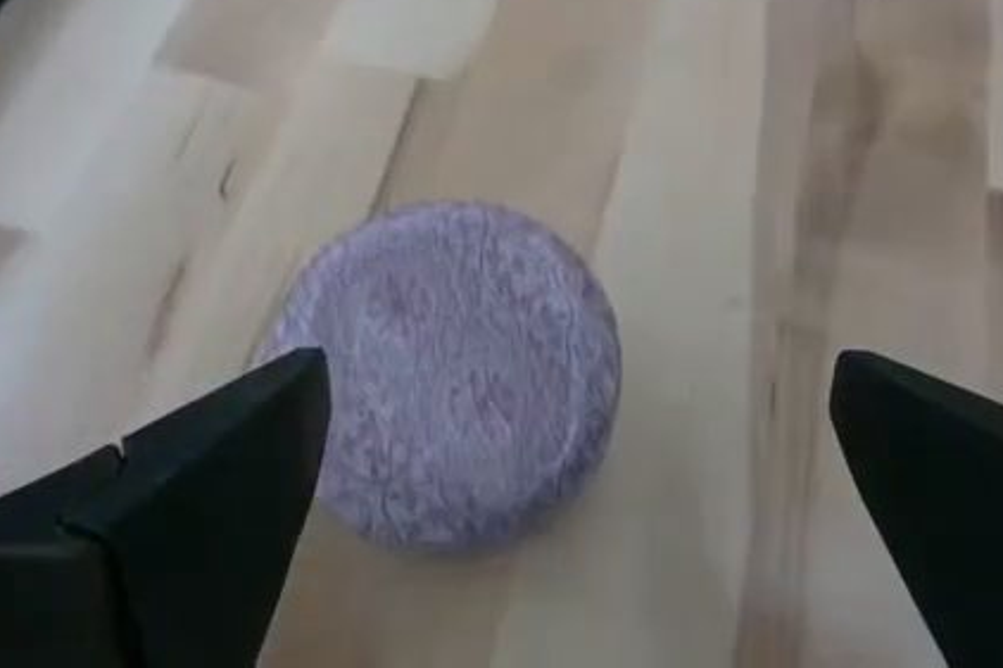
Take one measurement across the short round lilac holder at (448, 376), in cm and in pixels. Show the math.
Physical size ≈ 5.8 cm
Edges: (388, 215), (518, 529)
Apparent size = √((518 - 388)² + (529 - 215)²) = 340 px
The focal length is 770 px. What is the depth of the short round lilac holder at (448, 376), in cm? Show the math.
Distance = focal length × physical size / apparent size = 770 × 5.8 / 340 = 13.1 cm
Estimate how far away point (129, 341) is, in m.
0.172
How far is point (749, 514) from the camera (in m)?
0.154
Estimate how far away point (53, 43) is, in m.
0.211
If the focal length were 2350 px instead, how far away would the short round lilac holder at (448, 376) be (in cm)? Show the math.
Distance = focal length × physical size / apparent size = 2350 × 5.8 / 340 = 40.1 cm
